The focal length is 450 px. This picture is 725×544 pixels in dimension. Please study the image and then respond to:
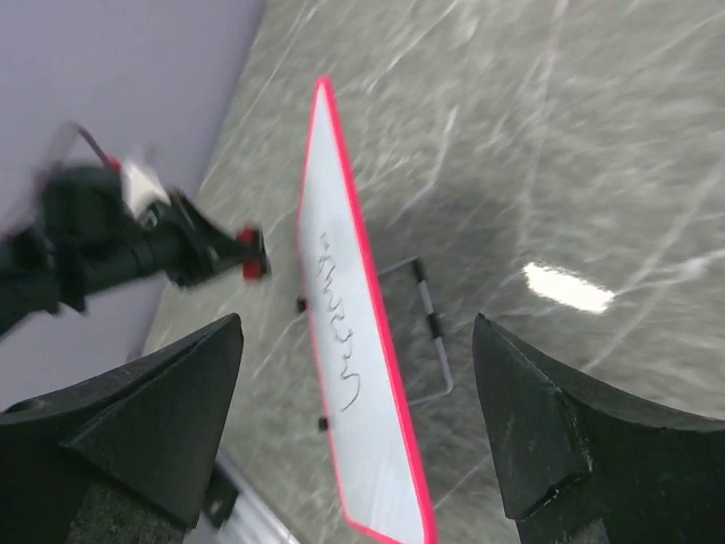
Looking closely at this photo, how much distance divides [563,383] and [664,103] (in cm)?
39.9

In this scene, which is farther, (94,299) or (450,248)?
(94,299)

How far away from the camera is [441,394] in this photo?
45.0 centimetres

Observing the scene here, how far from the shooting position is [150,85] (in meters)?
0.715

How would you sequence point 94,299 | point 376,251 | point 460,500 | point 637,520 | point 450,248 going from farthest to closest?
point 94,299, point 376,251, point 450,248, point 460,500, point 637,520

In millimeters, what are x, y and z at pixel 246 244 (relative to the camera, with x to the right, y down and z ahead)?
(-144, -29, 513)

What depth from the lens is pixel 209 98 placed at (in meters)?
0.789

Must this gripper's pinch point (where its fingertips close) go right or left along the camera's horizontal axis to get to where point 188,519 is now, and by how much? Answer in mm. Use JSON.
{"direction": "left", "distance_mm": 39}

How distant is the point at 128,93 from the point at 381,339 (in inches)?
26.10

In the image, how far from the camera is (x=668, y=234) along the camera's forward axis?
1.187ft

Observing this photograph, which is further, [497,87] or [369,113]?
[369,113]

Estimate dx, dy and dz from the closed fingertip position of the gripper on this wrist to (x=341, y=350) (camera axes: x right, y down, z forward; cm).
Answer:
(-2.1, 5.1, 23.6)

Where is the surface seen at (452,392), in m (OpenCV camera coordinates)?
(0.082, 0.124, 0.448)

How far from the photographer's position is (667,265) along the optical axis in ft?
1.175

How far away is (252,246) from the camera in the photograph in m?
0.518

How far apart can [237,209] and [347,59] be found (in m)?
0.287

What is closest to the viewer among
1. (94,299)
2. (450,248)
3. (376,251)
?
(450,248)

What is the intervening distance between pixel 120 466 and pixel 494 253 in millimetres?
410

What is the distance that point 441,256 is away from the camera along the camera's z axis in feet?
1.587

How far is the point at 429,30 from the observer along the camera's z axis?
21.62 inches

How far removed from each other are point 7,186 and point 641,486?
2.649ft

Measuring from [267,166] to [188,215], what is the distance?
0.811 ft

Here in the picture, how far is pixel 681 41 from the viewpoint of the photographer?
1.249ft

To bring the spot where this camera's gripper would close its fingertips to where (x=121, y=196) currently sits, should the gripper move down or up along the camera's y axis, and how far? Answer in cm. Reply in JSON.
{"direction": "up", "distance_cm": 8.3}

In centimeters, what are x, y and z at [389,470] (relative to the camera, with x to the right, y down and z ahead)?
(1.1, 12.7, 28.1)

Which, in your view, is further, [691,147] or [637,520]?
[691,147]

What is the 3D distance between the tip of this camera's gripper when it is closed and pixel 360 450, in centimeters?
23.9
